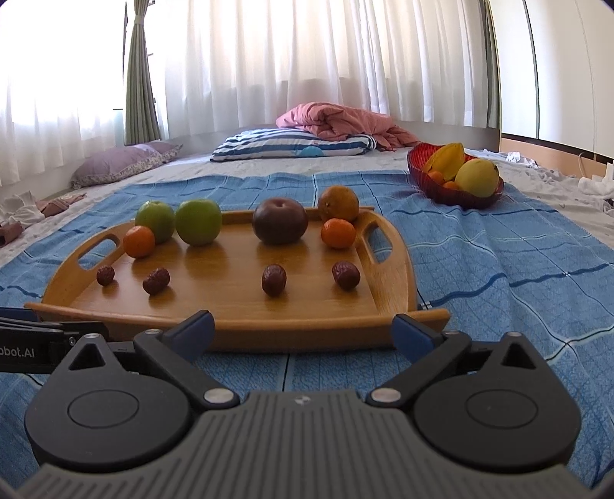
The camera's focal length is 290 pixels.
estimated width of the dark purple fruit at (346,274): 2.6 centimeters.
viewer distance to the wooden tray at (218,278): 26.5 centimeters.
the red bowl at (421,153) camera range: 57.9 centimeters.
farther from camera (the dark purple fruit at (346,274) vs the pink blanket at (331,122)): The pink blanket.
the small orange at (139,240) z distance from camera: 29.5 centimeters.
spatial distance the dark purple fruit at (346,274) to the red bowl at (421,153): 47.4 centimeters.
